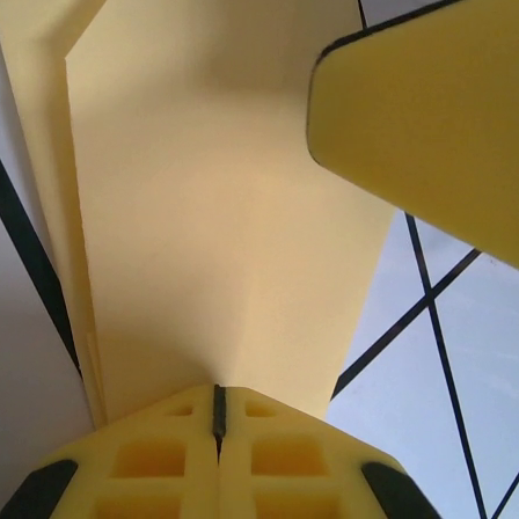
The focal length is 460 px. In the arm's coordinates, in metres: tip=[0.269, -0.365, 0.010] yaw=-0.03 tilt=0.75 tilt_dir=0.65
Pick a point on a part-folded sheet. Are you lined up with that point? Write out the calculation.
Part-folded sheet: at (214, 195)
Going straight down, the gripper lands at: (209, 405)
Gap right in the image ≈ 0.001 m
Gap up in the image ≈ 0.044 m
Image right, in the arm's axes = (cos(yaw), sin(yaw)) = (cos(-0.03), sin(-0.03)) = (1.000, -0.030)
Image up, in the arm's axes = (-sin(yaw), cos(yaw)) = (0.030, 1.000)
Move = gap right · image right + gap up · image up = 0.001 · (1.000, -0.030) + 0.044 · (0.030, 1.000) = (0.002, 0.044) m
Goal = tip + move = (0.269, -0.365) + (0.002, 0.044) = (0.271, -0.321) m
Length of the move = √(0.002² + 0.044²) = 0.044 m
Lined up (within 0.02 m)? 0.044 ≥ 0.02, so no
